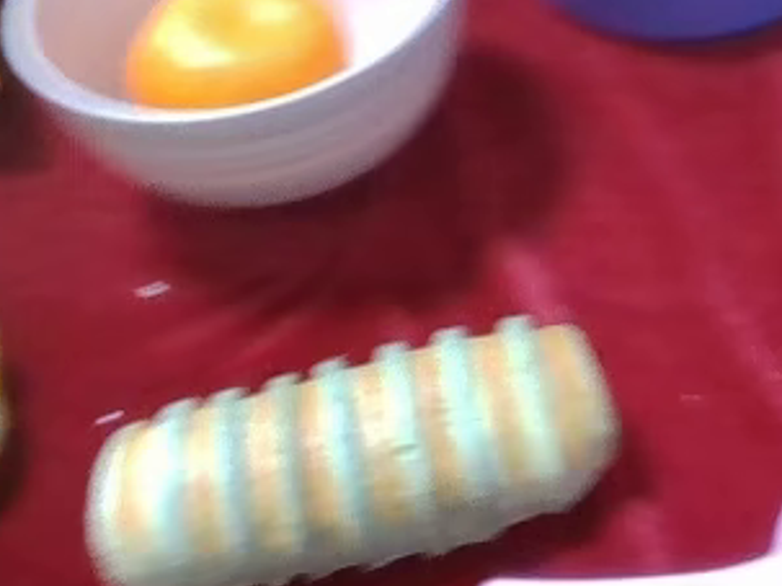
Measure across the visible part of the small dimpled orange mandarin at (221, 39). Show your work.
Real size ≈ 6.9 cm
Endpoints: (127, 55), (333, 21)
Size in pixels = √((333 − 127)² + (55 − 21)²) = 209 px
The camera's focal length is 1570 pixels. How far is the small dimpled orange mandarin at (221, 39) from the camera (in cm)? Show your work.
Distance from the camera = focal length × real size / size in pixels = 1570 × 6.9 / 209 = 51.8 cm
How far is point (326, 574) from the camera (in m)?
0.44
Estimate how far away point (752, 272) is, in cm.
50.4
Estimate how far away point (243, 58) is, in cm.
51.2
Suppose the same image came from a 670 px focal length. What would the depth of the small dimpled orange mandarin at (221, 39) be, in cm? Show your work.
Distance from the camera = focal length × real size / size in pixels = 670 × 6.9 / 209 = 22.1 cm
